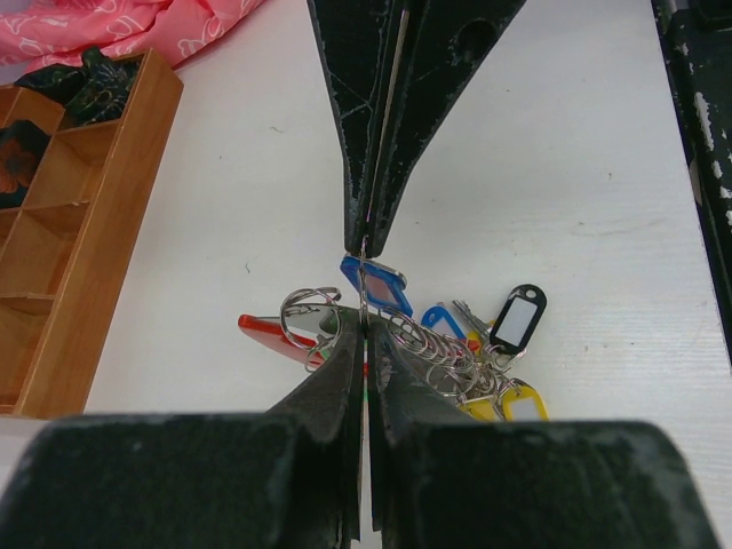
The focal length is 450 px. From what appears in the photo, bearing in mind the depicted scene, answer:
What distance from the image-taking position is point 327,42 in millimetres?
92

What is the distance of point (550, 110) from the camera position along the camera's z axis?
1.059 feet

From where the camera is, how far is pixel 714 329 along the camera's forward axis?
23.8cm

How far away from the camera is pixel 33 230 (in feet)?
1.292

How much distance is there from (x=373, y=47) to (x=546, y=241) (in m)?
0.224

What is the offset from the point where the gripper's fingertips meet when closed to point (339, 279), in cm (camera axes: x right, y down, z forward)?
(-2.2, -1.5, 17.0)

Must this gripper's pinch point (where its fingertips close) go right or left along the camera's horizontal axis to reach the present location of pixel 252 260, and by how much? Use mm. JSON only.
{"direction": "left", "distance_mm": 92}

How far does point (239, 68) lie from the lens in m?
0.451

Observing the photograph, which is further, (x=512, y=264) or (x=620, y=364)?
(x=512, y=264)

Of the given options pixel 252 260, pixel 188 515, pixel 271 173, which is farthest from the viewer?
pixel 271 173

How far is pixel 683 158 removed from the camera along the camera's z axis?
0.280 meters

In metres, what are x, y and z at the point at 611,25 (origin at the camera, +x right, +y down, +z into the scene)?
(0.182, -0.189, 0.336)

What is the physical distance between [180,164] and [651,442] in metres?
0.453

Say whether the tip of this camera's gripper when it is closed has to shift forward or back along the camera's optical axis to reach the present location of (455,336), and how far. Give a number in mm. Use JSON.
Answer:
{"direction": "forward", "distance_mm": 124}

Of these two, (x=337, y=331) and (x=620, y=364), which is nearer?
(x=337, y=331)

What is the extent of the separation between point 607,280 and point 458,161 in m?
0.133

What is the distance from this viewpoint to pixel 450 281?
0.293 meters

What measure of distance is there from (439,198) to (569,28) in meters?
0.177

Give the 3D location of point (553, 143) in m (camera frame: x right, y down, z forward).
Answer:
(0.126, -0.091, 0.311)

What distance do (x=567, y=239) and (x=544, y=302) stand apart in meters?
0.046

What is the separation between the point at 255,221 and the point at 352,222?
248mm

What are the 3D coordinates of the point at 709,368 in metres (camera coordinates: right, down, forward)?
(0.177, 0.050, 0.232)

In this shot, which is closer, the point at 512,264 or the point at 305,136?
the point at 512,264

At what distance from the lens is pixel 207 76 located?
0.462m

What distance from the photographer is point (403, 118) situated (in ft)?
0.340

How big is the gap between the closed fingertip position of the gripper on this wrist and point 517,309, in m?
0.149

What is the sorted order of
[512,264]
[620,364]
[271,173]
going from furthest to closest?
1. [271,173]
2. [512,264]
3. [620,364]
